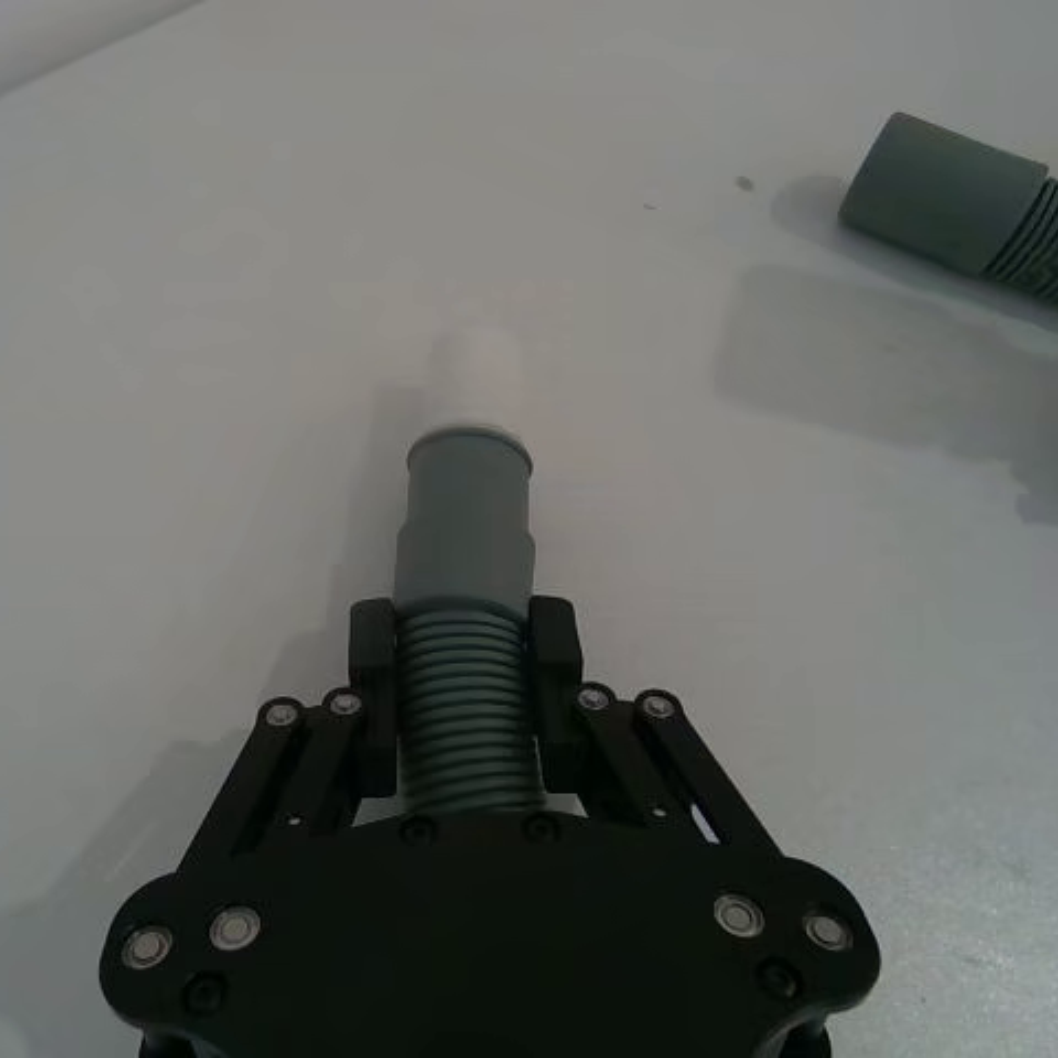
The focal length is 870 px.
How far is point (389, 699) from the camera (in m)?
0.136
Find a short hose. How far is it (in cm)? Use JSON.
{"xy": [468, 519], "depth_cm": 15.3}
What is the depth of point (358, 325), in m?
0.187
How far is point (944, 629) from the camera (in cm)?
16.3
